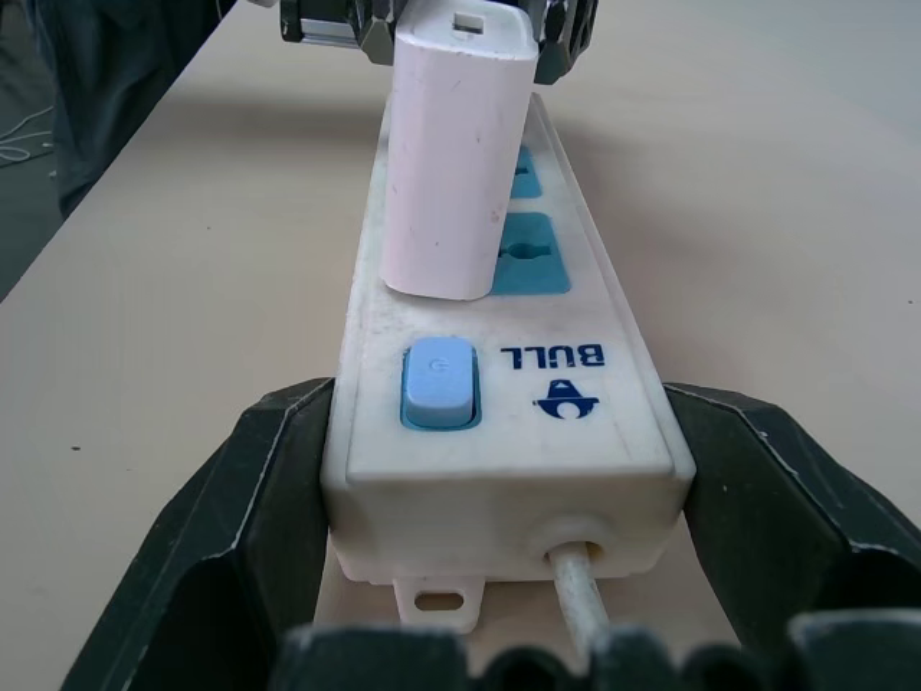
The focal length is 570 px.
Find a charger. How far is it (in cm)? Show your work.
Position in the image: (454, 160)
Edge pixels: (388, 142), (518, 155)
Size in pixels = √((518 − 388)² + (155 − 142)²) = 131 px
Physical size ≈ 2.1 cm
Depth = focal length × physical size / size in pixels = 570 × 2.1 / 131 = 9.1 cm
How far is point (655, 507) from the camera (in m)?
0.083
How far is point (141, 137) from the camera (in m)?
0.227
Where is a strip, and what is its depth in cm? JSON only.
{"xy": [495, 419], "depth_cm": 8.8}
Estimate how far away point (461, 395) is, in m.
0.086
